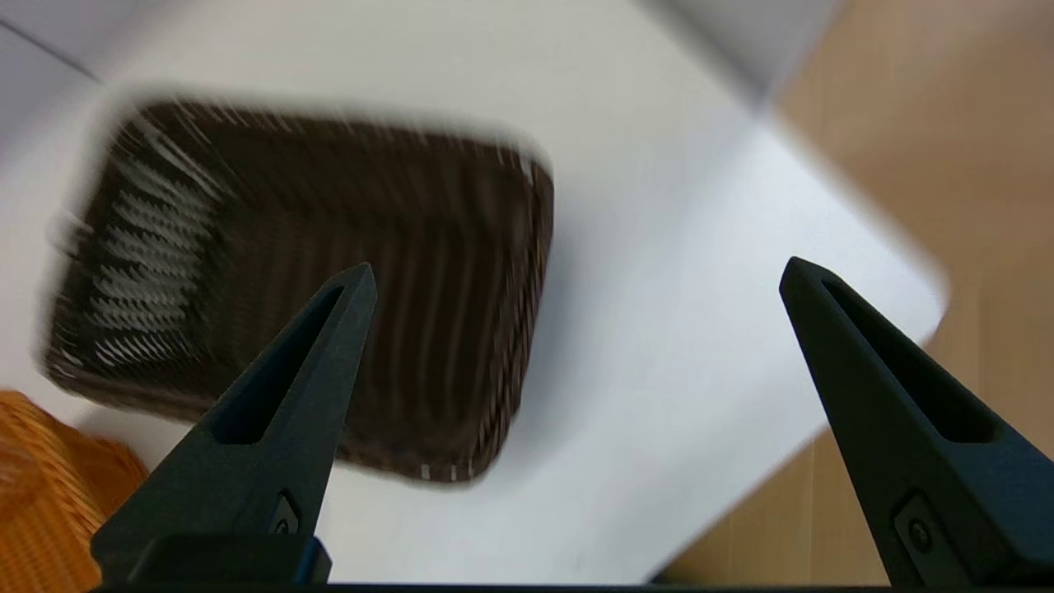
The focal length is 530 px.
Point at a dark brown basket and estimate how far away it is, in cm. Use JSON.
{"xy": [250, 198], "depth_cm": 41.4}
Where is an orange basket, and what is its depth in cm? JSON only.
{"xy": [71, 474], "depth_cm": 34.3}
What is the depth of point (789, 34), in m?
0.352
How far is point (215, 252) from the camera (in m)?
0.411
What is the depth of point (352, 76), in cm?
44.0
